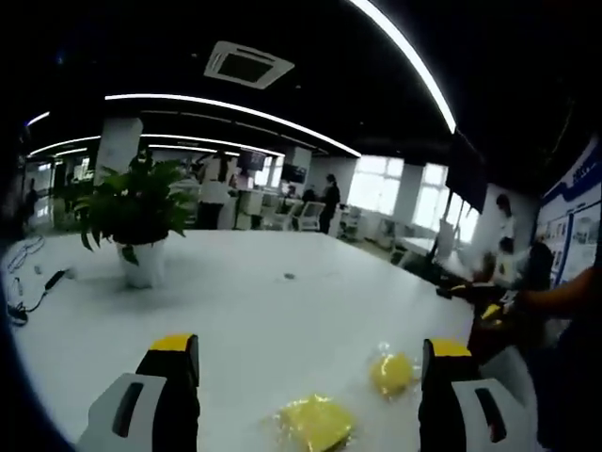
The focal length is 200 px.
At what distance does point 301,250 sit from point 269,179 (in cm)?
491.7

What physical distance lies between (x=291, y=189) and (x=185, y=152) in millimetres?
3653

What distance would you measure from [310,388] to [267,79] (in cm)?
284.6

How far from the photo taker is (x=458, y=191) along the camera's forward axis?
2.712 feet

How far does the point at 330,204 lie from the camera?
11.827ft

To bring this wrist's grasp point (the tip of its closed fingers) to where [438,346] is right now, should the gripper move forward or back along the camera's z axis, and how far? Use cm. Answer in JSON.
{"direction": "back", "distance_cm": 4.4}

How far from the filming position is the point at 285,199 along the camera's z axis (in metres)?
3.724

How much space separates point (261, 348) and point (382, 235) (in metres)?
4.520

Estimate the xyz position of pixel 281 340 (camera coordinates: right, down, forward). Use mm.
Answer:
(-60, 196, 370)

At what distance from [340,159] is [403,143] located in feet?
7.589

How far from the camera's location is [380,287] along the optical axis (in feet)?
2.380

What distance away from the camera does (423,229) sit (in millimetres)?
3843

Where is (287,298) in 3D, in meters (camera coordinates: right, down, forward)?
(-0.065, 0.148, 0.532)

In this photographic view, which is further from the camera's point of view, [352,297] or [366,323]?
[352,297]

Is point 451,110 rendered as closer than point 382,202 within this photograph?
Yes

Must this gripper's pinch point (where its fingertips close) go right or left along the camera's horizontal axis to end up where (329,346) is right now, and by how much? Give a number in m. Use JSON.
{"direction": "right", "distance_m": 0.042}

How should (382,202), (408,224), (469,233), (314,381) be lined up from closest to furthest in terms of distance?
(314,381) → (469,233) → (408,224) → (382,202)

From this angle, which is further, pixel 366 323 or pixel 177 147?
pixel 177 147

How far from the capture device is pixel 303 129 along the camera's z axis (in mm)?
3797

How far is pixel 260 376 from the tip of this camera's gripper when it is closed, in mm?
237

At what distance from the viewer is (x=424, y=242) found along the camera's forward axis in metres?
2.470

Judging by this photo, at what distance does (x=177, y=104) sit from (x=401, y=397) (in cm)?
557.2

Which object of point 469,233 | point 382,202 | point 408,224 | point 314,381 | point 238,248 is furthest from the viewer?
point 382,202

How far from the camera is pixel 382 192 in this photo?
462.9 centimetres

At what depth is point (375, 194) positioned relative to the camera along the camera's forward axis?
4.748 m

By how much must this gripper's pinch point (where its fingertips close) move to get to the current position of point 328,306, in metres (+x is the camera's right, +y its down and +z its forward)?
(0.052, 0.123, 0.408)

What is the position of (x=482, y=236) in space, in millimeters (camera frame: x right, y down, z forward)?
(3357, -143, 2822)
